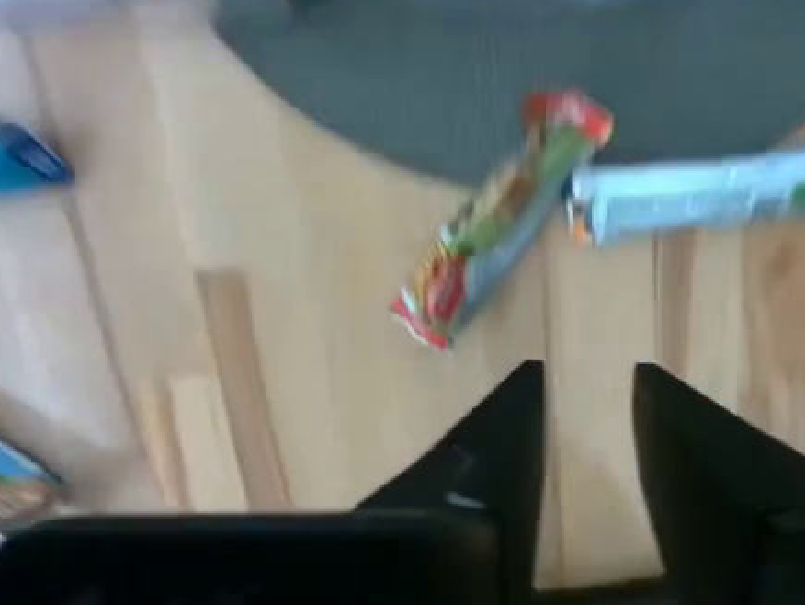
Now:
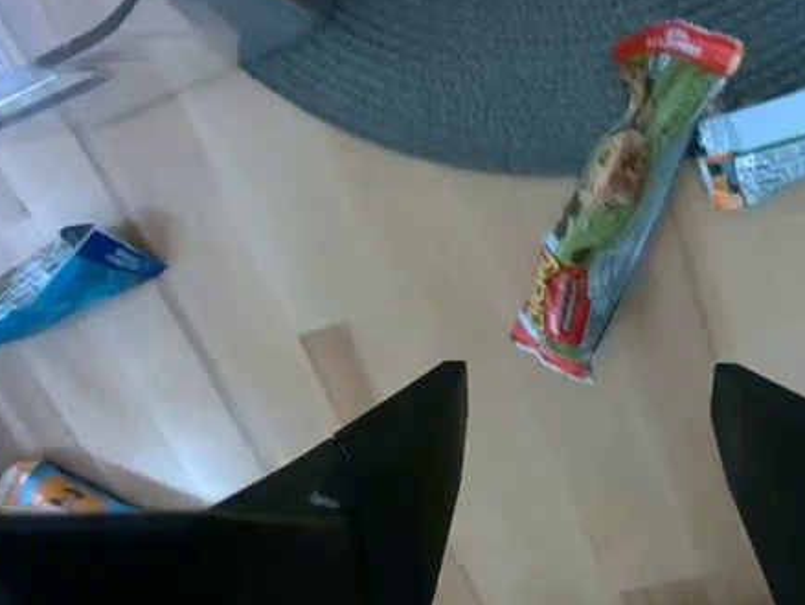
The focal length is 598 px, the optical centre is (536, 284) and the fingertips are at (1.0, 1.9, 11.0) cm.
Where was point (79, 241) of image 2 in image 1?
[6, 139]
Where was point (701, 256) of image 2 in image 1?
[554, 273]
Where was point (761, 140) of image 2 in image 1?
[615, 197]
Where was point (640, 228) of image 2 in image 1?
[513, 242]
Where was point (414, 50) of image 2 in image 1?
[368, 59]
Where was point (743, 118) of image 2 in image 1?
[605, 178]
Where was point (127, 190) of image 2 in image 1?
[60, 98]
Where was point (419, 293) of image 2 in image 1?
[319, 255]
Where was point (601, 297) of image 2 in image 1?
[473, 289]
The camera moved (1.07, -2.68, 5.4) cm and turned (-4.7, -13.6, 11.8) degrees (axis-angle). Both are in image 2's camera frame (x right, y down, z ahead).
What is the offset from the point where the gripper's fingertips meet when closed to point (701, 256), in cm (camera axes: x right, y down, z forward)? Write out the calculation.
Match in image 1: (554, 273)
Lens distortion: small
Without the rotation = (554, 273) rotated by (4.7, 13.6, -11.8) degrees = (691, 204)
Disparity in y = 204 - 256 = -52 px
Pixels from centre = 204 - 284 = -80 px
Depth = (focal length * move down - pixels from centre * move ahead) / disparity = (598 * (-2.68) - (-80) * 5.4) / (-52) = (-1602.64 - (-432)) / (-52) = -1170.64 / (-52) = 22.5 cm
Right of the camera = (x - centre x) * depth / focal length = (701 - 536) * 22.5 / 598 = 6.2 cm
Down from the camera = (y - centre y) * depth / focal length = (256 - 284) * 22.5 / 598 = -1.1 cm
From the fingertips = (right, down, depth) - fingertips = (6.2, -1.1, 22.5) - (1.0, 1.9, 11.0) = (5.2, -3.0, 11.5) cm
Between the fingers? no
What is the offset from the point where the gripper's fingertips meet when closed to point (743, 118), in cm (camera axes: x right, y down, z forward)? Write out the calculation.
Match in image 1: (605, 178)
Lens distortion: small
Without the rotation = (605, 178) rotated by (4.7, 13.6, -11.8) degrees = (727, 91)
Disparity in y = 91 - 118 = -27 px
Pixels from centre = 91 - 284 = -193 px
Depth = (focal length * move down - pixels from centre * move ahead) / disparity = (598 * (-2.68) - (-193) * 5.4) / (-27) = (-1602.64 - (-1042.2)) / (-27) = -560.44 / (-27) = 20.8 cm
Right of the camera = (x - centre x) * depth / focal length = (743 - 536) * 20.8 / 598 = 7.2 cm
Down from the camera = (y - centre y) * depth / focal length = (118 - 284) * 20.8 / 598 = -5.8 cm
From the fingertips = (right, down, depth) - fingertips = (7.2, -5.8, 20.8) - (1.0, 1.9, 11.0) = (6.2, -7.7, 9.8) cm
Between the fingers? no
